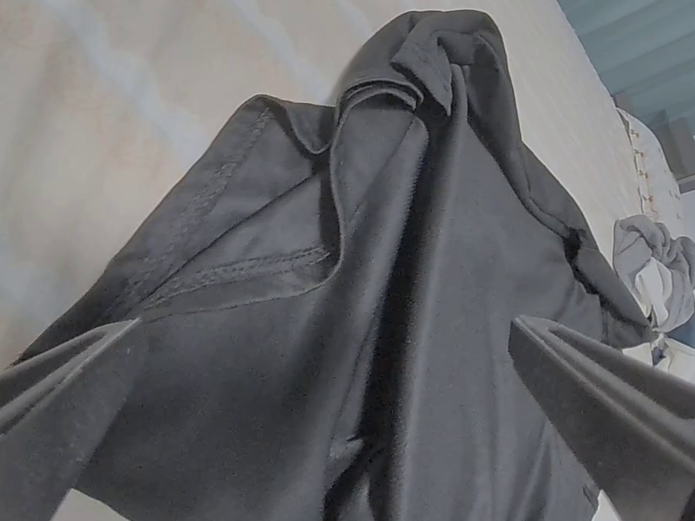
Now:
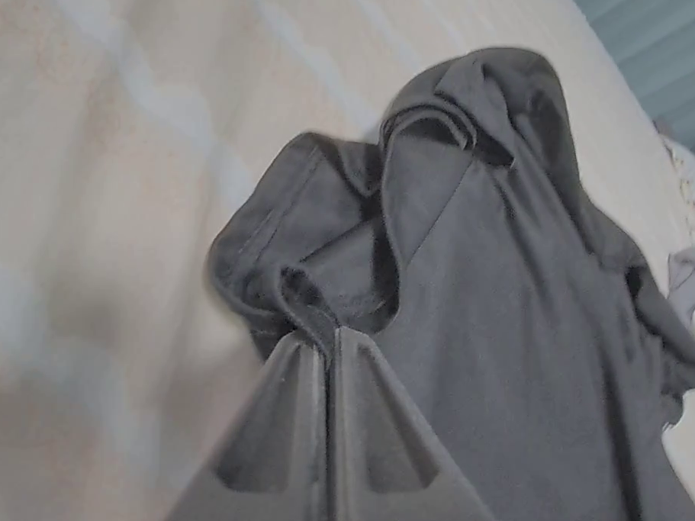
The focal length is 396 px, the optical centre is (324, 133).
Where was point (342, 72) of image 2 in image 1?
[290, 39]
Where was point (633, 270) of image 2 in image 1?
[573, 231]
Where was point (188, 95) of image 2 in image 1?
[145, 61]
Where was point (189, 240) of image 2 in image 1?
[144, 188]
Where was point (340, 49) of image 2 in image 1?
[290, 17]
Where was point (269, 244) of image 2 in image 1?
[223, 193]
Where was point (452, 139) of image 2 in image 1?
[401, 106]
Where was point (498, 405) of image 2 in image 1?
[423, 345]
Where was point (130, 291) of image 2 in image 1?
[93, 231]
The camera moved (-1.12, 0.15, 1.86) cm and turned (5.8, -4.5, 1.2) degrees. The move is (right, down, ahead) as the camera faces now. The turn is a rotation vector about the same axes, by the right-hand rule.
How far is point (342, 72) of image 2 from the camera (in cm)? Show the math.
Same point in image 1: (290, 39)
Lens distortion: small
Corrected for the turn = (290, 39) rotated by (-5.8, 4.5, -1.2) degrees = (320, 81)
Shift in x = 320 - 342 = -22 px
Pixels from centre = 320 - 324 = -4 px
Depth = (focal length × move right - pixels from centre × move ahead) / shift = (396 × (-1.12) - (-4) × 1.86) / (-22) = (-443.52 - (-7.44)) / (-22) = -436.08 / (-22) = 19.8 cm
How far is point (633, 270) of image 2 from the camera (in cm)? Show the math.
Same point in image 1: (573, 231)
Lens distortion: too large to triangulate
Estimated depth ≈ 31.1 cm
